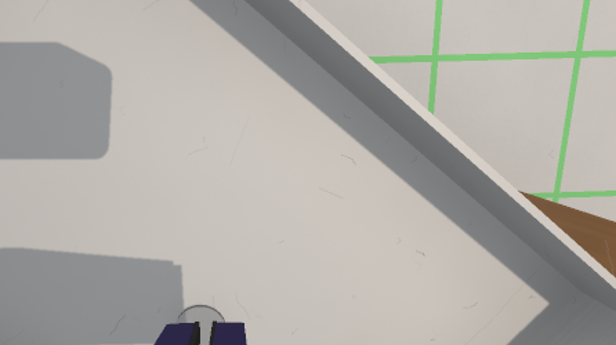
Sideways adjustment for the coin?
0.005 m to the left
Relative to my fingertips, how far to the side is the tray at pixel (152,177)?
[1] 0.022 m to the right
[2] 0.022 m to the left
[2] 0.022 m to the left
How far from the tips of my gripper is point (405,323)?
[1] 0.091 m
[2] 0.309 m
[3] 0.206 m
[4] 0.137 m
[1] 0.091 m
